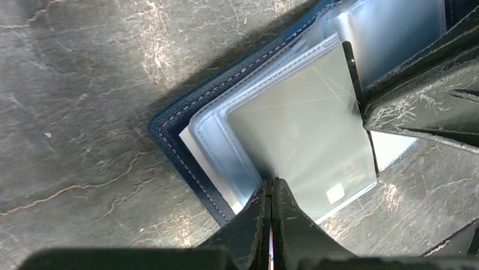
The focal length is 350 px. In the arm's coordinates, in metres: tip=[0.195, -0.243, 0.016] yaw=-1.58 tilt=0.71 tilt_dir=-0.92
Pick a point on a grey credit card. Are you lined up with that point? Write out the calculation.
Grey credit card: at (301, 133)
Where the gripper would land if lowered vertically: (258, 177)
Gap right in the image ≈ 0.015 m
Gap up in the image ≈ 0.023 m
Image right, in the arm's axes = (cos(yaw), sin(yaw)) = (cos(-1.58), sin(-1.58)) = (-0.009, -1.000)
Image up, in the arm's axes = (-sin(yaw), cos(yaw)) = (1.000, -0.009)
Move = gap right * image right + gap up * image up = 0.015 * (-0.009, -1.000) + 0.023 * (1.000, -0.009) = (0.023, -0.015) m
Goal = tip + move = (0.195, -0.243) + (0.023, -0.015) = (0.218, -0.258) m
Distance to move = sqrt(0.023^2 + (-0.015)^2) = 0.027 m
Lined up (within 0.02 m)? 0.027 >= 0.02, so no
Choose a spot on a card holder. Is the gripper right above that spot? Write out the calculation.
Card holder: at (325, 20)
Where the gripper would land if lowered vertically: (258, 177)
Gap right in the image ≈ 0.025 m
Gap up in the image ≈ 0.067 m
Image right, in the arm's axes = (cos(yaw), sin(yaw)) = (cos(-1.58), sin(-1.58)) = (-0.009, -1.000)
Image up, in the arm's axes = (-sin(yaw), cos(yaw)) = (1.000, -0.009)
Move = gap right * image right + gap up * image up = 0.025 * (-0.009, -1.000) + 0.067 * (1.000, -0.009) = (0.067, -0.026) m
Goal = tip + move = (0.195, -0.243) + (0.067, -0.026) = (0.262, -0.269) m
Distance to move = sqrt(0.067^2 + (-0.026)^2) = 0.072 m
Lined up (within 0.02 m)? 0.072 >= 0.02, so no
